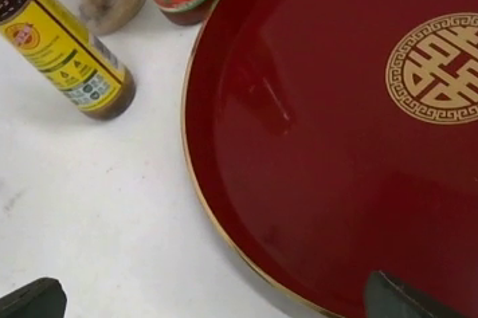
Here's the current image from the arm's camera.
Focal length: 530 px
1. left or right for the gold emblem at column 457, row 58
right
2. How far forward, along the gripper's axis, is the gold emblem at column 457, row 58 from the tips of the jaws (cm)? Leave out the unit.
16.4
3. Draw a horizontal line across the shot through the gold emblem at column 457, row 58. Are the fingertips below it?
yes
